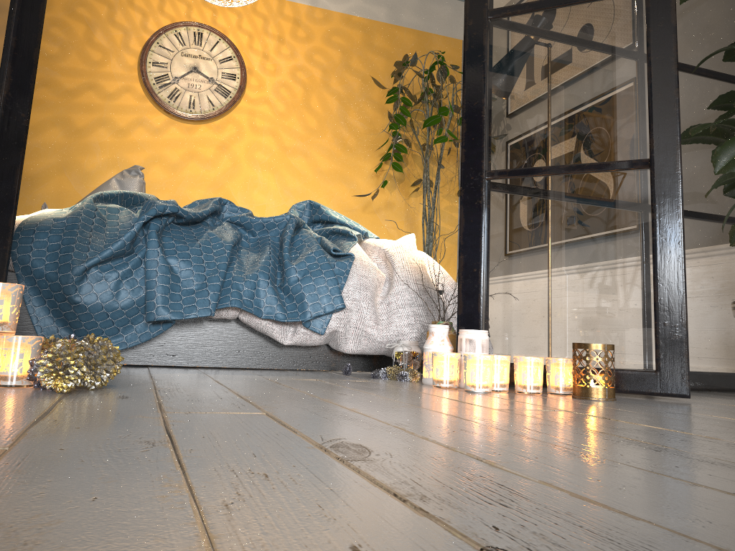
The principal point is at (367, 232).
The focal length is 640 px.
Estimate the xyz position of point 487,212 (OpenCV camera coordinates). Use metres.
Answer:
(0.38, -0.06, 2.01)

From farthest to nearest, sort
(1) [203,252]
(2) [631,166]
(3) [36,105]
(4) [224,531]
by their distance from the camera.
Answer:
(3) [36,105] → (1) [203,252] → (2) [631,166] → (4) [224,531]

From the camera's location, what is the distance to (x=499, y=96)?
2057mm

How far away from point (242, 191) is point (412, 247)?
225 cm

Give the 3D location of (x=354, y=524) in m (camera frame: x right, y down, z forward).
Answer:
(-0.01, 0.20, 0.43)

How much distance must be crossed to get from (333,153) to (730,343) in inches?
121

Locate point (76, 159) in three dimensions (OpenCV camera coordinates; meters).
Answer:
(-1.90, -0.47, 4.14)

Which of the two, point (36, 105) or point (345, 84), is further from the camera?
point (345, 84)

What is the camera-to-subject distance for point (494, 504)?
1.63ft

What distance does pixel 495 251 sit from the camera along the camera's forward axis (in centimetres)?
198

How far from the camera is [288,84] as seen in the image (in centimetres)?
472

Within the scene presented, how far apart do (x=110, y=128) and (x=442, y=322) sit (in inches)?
120

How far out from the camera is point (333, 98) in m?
4.83

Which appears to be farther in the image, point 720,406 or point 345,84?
point 345,84

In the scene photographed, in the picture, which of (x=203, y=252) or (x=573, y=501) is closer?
(x=573, y=501)

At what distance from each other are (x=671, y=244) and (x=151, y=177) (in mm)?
3446

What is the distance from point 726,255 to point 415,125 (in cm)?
297

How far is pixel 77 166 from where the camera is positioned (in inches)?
163

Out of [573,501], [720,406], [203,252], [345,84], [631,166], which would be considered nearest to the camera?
[573,501]

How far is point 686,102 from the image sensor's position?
7.97 feet

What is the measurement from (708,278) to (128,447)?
2256mm

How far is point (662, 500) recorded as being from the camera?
54 cm

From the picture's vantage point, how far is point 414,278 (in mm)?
2387
